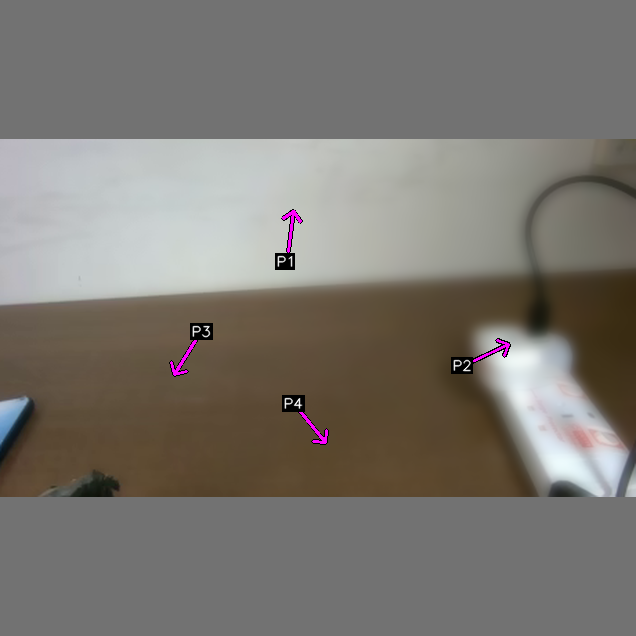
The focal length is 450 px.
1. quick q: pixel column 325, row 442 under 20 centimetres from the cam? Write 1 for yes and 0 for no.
0
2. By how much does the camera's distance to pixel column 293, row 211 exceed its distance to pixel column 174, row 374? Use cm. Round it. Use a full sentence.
Pixel column 293, row 211 sits deeper in the scene than pixel column 174, row 374, by 13 centimetres.
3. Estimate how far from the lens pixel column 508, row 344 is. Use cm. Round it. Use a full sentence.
The distance from the camera to pixel column 508, row 344 is 35 centimetres.
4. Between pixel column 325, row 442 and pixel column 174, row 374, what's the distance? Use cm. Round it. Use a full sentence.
Going straight from pixel column 325, row 442 to pixel column 174, row 374 covers 19 centimetres.
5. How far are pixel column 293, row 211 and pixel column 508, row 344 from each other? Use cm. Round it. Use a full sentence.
The segment joining pixel column 293, row 211 and pixel column 508, row 344 has a length of 34 centimetres.
